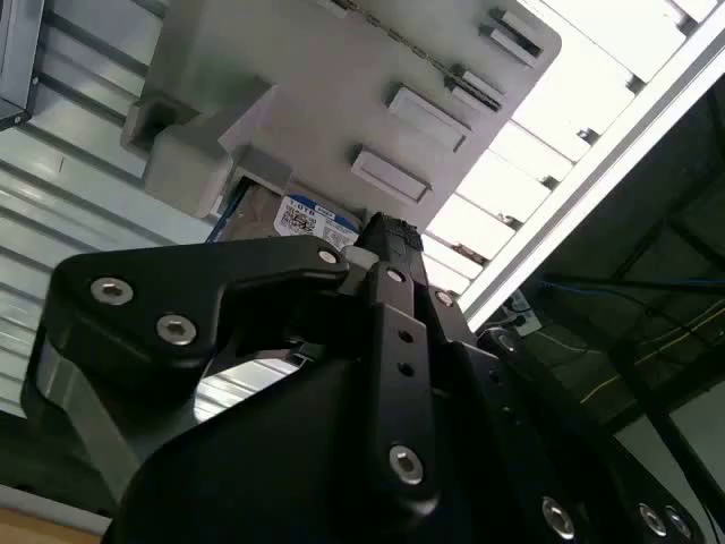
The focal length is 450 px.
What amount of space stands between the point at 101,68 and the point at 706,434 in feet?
5.454

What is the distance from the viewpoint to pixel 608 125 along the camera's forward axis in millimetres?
306

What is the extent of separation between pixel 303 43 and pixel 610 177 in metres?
0.233

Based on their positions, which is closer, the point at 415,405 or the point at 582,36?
the point at 415,405

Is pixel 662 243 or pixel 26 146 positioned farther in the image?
pixel 662 243

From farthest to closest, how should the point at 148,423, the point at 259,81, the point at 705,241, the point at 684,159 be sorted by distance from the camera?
the point at 705,241 → the point at 684,159 → the point at 259,81 → the point at 148,423

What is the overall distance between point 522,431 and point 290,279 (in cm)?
5.5

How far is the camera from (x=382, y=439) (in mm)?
65

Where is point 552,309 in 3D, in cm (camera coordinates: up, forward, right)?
(-12.2, 137.1, 58.7)

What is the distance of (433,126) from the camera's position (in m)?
0.293

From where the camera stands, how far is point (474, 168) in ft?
1.061

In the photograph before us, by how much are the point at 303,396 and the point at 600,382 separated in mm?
1743

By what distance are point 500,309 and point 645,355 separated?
500mm

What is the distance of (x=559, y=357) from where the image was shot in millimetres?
1507

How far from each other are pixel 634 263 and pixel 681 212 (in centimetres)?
17.5

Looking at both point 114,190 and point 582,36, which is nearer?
point 582,36

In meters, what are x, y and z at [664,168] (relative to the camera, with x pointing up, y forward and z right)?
(0.259, 1.131, 0.773)

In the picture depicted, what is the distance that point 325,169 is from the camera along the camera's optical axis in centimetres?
31.7

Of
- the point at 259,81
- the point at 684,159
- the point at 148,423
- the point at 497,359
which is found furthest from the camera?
the point at 684,159

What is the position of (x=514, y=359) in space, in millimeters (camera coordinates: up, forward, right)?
(-22, 110, 38)

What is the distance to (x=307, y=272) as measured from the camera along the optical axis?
10.2cm

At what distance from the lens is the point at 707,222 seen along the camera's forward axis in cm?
119.7

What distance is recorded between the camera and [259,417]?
2.72 inches
